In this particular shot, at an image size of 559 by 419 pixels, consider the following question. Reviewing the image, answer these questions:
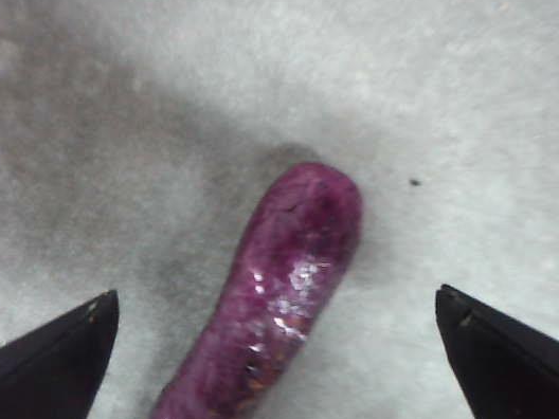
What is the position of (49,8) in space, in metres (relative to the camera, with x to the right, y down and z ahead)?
(-0.094, -0.082, 0.197)

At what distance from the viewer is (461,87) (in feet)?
0.608

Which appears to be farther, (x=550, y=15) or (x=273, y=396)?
(x=273, y=396)

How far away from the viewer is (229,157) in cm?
19.6

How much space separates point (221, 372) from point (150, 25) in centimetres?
13.7

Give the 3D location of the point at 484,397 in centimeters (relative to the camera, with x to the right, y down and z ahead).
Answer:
(4.7, 4.3, 11.0)

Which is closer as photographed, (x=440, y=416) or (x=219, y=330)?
(x=219, y=330)

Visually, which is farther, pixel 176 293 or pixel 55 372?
pixel 176 293

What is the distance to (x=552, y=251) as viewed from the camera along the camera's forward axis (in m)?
0.188

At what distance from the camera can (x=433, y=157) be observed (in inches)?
7.44

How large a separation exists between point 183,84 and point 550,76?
0.463 feet

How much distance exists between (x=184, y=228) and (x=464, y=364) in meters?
0.122

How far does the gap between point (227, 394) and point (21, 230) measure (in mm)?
115

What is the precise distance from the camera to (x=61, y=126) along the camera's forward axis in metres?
0.201

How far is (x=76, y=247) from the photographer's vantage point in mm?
206

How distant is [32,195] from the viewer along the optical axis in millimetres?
205

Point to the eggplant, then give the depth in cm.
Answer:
(271, 312), 16.1 cm

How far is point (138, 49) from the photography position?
0.195 metres
